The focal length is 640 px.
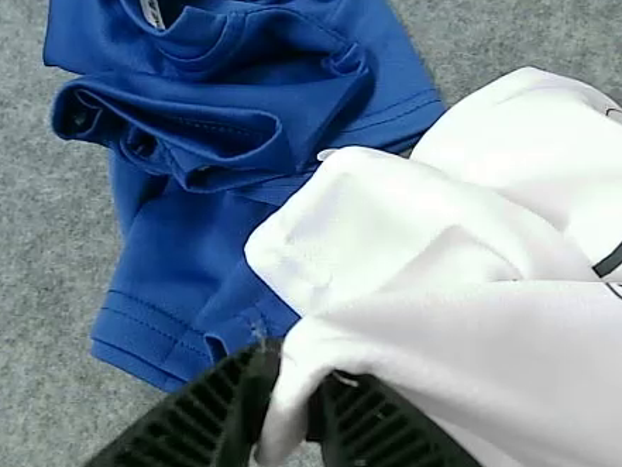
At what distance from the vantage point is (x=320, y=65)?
26.3 centimetres

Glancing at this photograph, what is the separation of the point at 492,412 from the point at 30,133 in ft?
0.883

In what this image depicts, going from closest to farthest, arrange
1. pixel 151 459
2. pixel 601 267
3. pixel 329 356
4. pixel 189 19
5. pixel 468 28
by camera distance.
1. pixel 151 459
2. pixel 329 356
3. pixel 601 267
4. pixel 189 19
5. pixel 468 28

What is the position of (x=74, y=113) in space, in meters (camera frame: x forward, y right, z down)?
(0.237, -0.087, -0.044)

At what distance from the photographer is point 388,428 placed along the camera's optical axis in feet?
0.332

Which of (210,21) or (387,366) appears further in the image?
(210,21)

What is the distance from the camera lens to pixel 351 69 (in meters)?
0.262

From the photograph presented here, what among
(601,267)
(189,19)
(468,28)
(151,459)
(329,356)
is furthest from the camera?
(468,28)

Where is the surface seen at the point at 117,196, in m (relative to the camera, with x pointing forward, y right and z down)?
(0.277, -0.083, -0.016)

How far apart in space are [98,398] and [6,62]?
0.182 metres

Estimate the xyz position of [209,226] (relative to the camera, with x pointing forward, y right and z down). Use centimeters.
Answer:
(25.7, -4.1, -0.3)

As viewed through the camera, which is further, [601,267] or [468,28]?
[468,28]

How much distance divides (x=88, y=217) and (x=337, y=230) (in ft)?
0.495

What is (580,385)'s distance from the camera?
0.128 m

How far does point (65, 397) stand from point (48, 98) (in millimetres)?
146

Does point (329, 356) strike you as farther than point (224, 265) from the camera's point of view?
No

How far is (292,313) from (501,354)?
111 millimetres

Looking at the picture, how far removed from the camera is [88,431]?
0.855ft

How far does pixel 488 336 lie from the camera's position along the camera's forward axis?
12.7cm

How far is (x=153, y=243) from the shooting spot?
0.839 feet

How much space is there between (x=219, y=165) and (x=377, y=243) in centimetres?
7.3

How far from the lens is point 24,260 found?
0.294 m

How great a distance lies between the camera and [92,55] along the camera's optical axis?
0.854 feet
